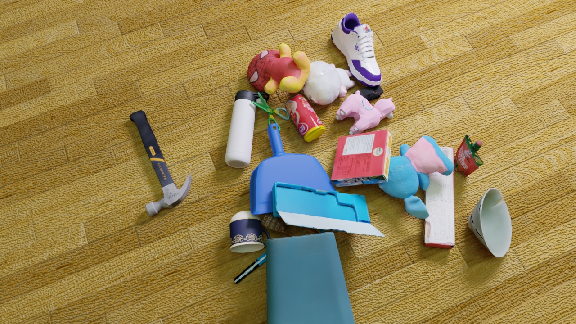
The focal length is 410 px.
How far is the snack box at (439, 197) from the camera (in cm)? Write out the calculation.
Edges: (441, 146), (441, 248)
True size parallel to the image plane ~ 26.7 cm
Size in the image = 248 - 146 = 102 px
Depth = focal length * true size / size in the image = 410 * 26.7 / 102 = 107.3 cm
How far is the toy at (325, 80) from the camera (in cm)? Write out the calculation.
Edges: (309, 71), (354, 85)
True size parallel to the image plane ~ 13.8 cm
Size in the image = sqrt((354 - 309)**2 + (85 - 71)**2) = 47 px
Depth = focal length * true size / size in the image = 410 * 13.8 / 47 = 120.4 cm
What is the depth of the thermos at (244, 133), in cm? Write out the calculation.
Edges: (249, 90), (236, 168)
True size parallel to the image plane ~ 22.1 cm
Size in the image = sqrt((249 - 236)**2 + (168 - 90)**2) = 79 px
Depth = focal length * true size / size in the image = 410 * 22.1 / 79 = 114.7 cm
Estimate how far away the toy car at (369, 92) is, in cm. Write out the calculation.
Edges: (361, 95), (381, 87)
True size parallel to the image plane ~ 6.4 cm
Size in the image = sqrt((381 - 361)**2 + (95 - 87)**2) = 22 px
Depth = focal length * true size / size in the image = 410 * 6.4 / 22 = 119.3 cm
